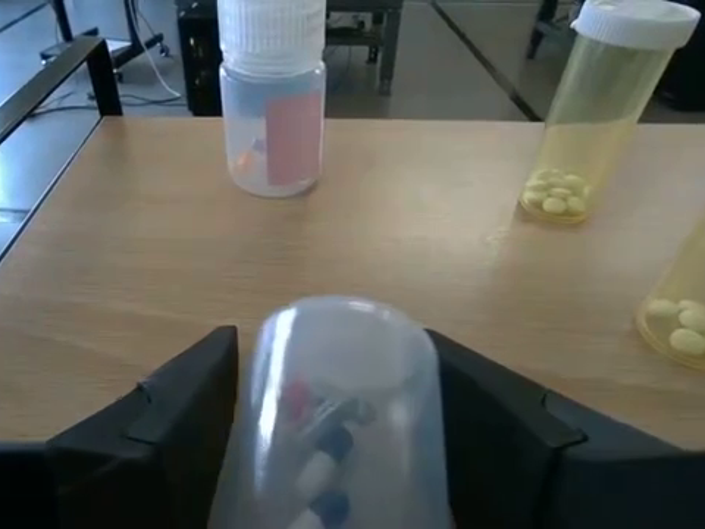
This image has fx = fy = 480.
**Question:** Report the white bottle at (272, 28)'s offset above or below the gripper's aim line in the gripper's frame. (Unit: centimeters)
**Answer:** The TCP, moving up or down in the gripper's frame to center on the white bottle at (272, 28), needs to go 7.3 centimeters up.

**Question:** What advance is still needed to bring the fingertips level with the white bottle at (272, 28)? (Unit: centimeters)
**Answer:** About 5.0 centimeters along the axis.

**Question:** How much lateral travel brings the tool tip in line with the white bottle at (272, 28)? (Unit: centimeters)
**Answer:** For the white bottle at (272, 28): 1.5 centimeters to the left.

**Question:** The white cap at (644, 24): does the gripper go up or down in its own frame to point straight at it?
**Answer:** In the gripper frame, the vertical direction toward the white cap at (644, 24) is up.

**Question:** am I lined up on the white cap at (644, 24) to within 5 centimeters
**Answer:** no

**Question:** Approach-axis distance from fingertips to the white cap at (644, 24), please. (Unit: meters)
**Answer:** Something like 0.033 meters.

